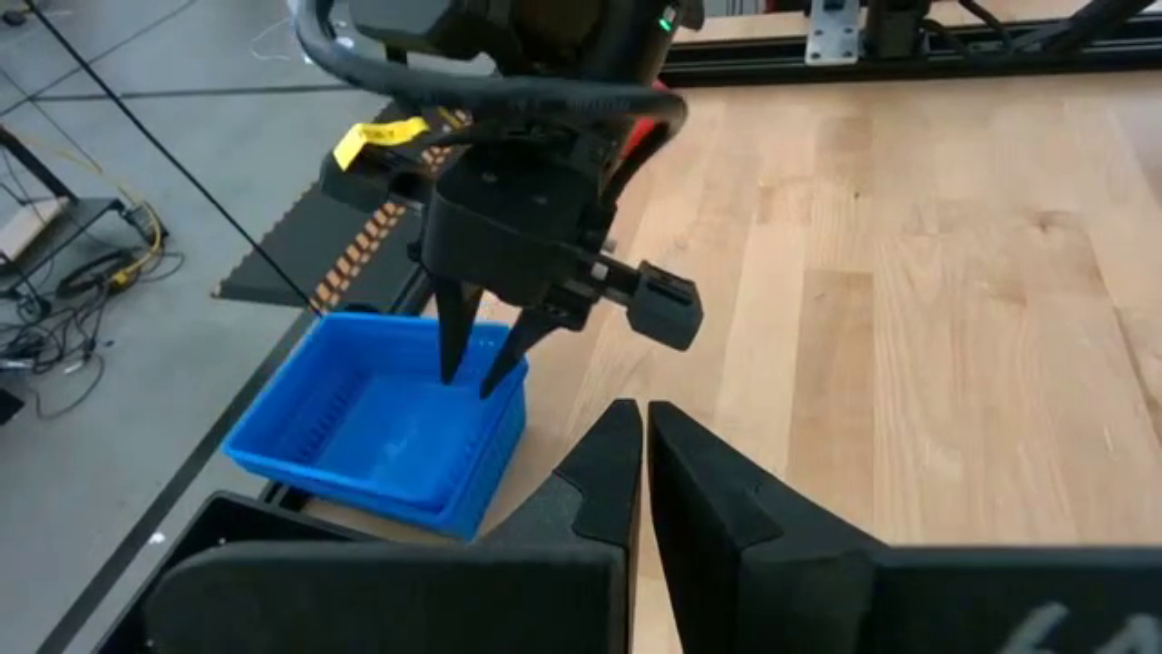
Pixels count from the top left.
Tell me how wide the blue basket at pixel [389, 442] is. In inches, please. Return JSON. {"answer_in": 6.1}
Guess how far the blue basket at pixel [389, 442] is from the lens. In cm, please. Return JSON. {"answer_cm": 39.5}
